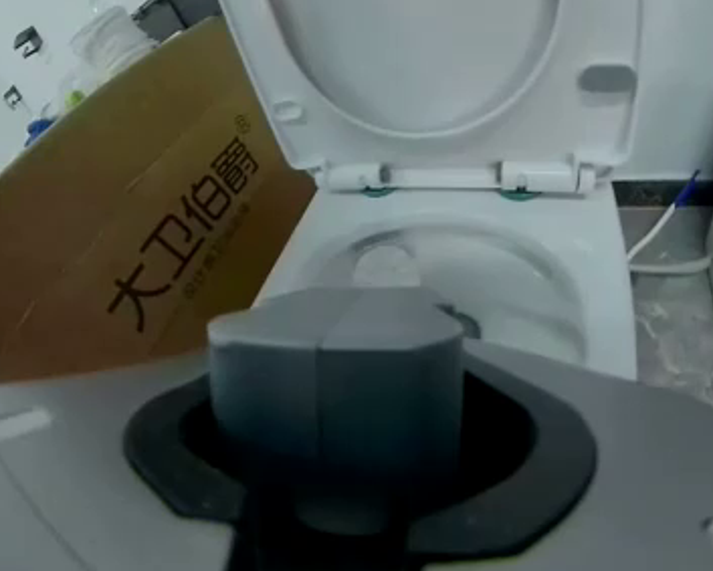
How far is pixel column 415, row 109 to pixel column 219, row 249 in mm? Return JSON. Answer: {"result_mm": 378}
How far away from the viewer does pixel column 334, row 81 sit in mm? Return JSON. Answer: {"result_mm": 242}
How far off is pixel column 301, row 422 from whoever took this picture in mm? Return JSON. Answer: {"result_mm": 69}
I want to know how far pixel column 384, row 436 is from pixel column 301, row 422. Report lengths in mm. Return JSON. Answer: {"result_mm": 18}
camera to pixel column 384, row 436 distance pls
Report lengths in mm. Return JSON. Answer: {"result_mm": 69}
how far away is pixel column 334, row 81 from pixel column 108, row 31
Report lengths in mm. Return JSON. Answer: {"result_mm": 362}
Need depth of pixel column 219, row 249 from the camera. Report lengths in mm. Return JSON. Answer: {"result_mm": 475}
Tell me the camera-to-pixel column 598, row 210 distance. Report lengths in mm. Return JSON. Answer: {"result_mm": 237}
